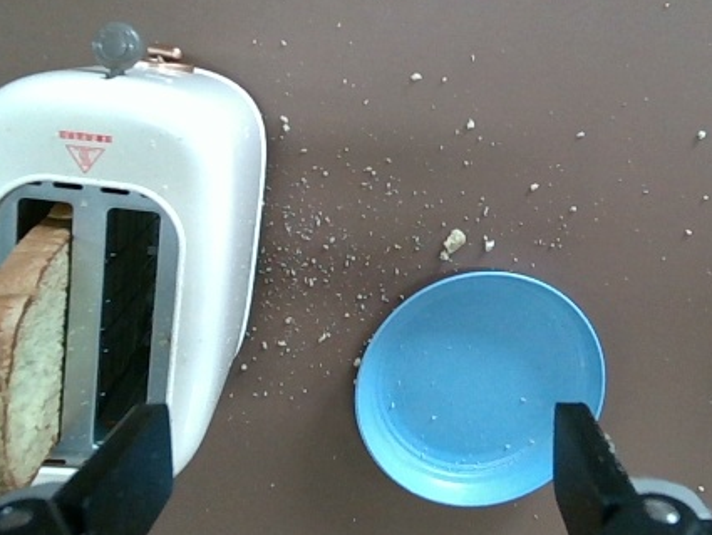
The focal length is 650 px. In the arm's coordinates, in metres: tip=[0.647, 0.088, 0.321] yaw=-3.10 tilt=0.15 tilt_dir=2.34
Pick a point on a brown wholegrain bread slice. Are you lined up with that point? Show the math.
Brown wholegrain bread slice: pixel (10, 356)
Where the gripper would land: (347, 168)
Offset right in the picture ≈ -0.137 m
Offset up in the picture ≈ -0.026 m
Picture right, in the arm's axes = (cos(yaw), sin(yaw)) = (cos(-3.10), sin(-3.10)) = (-0.999, -0.042)
Picture up, in the arm's axes = (-sin(yaw), cos(yaw)) = (0.042, -0.999)
Move = offset right * picture right + offset up * picture up = -0.137 * (-0.999, -0.042) + (-0.026) * (0.042, -0.999) = (0.136, 0.032) m
Target = tip + move = (0.647, 0.088) + (0.136, 0.032) = (0.783, 0.120) m
Distance to move = sqrt(0.136^2 + 0.032^2) = 0.140 m
Lined up (within 0.02 m)? 0.140 >= 0.02, so no
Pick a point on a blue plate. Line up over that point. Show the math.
Blue plate: pixel (464, 373)
Where the gripper would land: (347, 168)
Offset right in the picture ≈ 0.087 m
Offset up in the picture ≈ -0.168 m
Picture right, in the arm's axes = (cos(yaw), sin(yaw)) = (cos(-3.10), sin(-3.10)) = (-0.999, -0.042)
Picture up, in the arm's axes = (-sin(yaw), cos(yaw)) = (0.042, -0.999)
Move = offset right * picture right + offset up * picture up = 0.087 * (-0.999, -0.042) + (-0.168) * (0.042, -0.999) = (-0.094, 0.164) m
Target = tip + move = (0.647, 0.088) + (-0.094, 0.164) = (0.553, 0.252) m
Distance to move = sqrt((-0.094)^2 + 0.164^2) = 0.189 m
Lined up before moving (within 0.02 m)? 0.189 >= 0.02, so no
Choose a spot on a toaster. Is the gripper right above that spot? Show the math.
Toaster: pixel (149, 146)
Where the gripper would land: (347, 168)
Offset right in the picture ≈ -0.094 m
Offset up in the picture ≈ 0.046 m
Picture right, in the arm's axes = (cos(yaw), sin(yaw)) = (cos(-3.10), sin(-3.10)) = (-0.999, -0.042)
Picture up, in the arm's axes = (-sin(yaw), cos(yaw)) = (0.042, -0.999)
Move = offset right * picture right + offset up * picture up = -0.094 * (-0.999, -0.042) + 0.046 * (0.042, -0.999) = (0.096, -0.042) m
Target = tip + move = (0.647, 0.088) + (0.096, -0.042) = (0.743, 0.046) m
Distance to move = sqrt(0.096^2 + (-0.042)^2) = 0.105 m
Lined up (within 0.02 m)? 0.105 >= 0.02, so no
